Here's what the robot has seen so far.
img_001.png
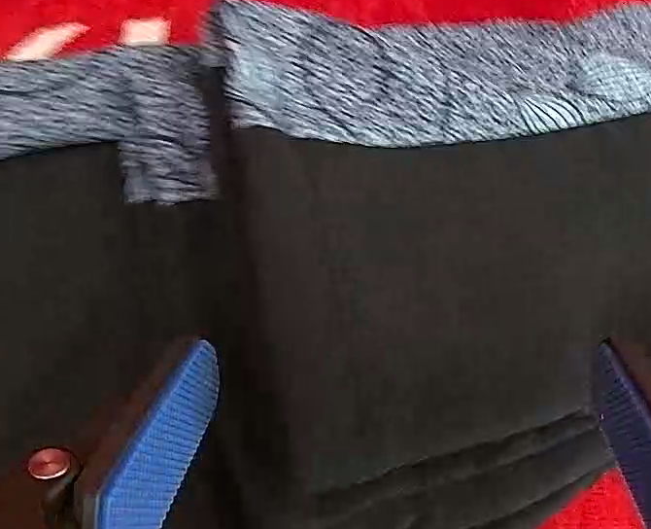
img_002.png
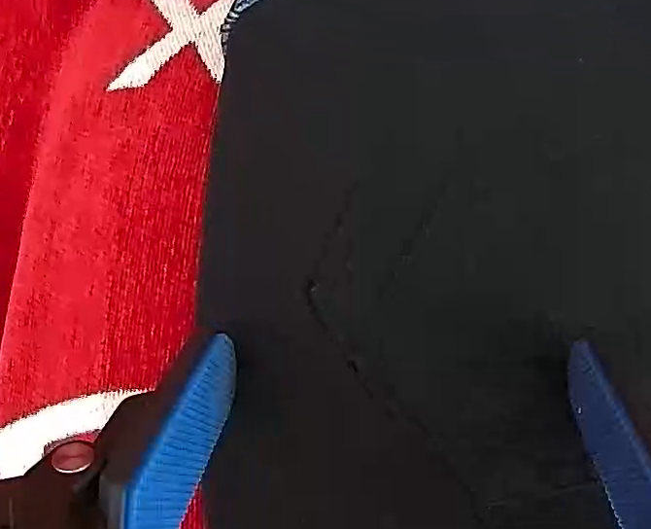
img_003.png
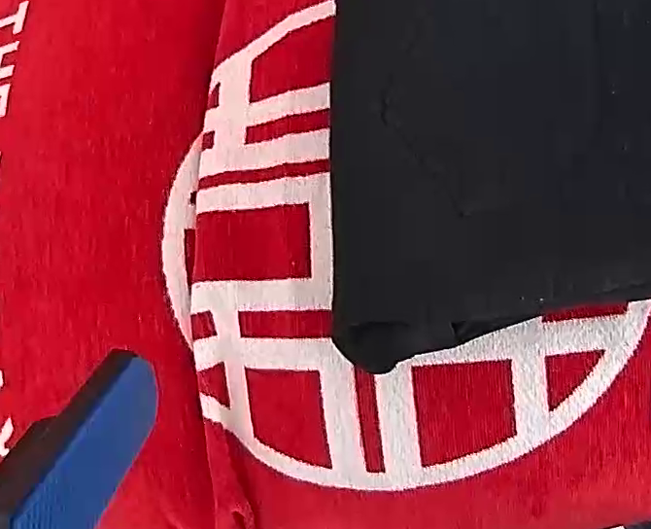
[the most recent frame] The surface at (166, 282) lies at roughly 34 centimetres from the camera.
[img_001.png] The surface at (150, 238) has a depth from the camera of 19 centimetres.
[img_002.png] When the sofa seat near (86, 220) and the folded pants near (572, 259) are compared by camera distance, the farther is the sofa seat.
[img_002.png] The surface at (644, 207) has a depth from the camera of 11 centimetres.
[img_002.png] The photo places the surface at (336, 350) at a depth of 11 centimetres.
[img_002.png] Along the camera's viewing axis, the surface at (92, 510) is 7 centimetres out.
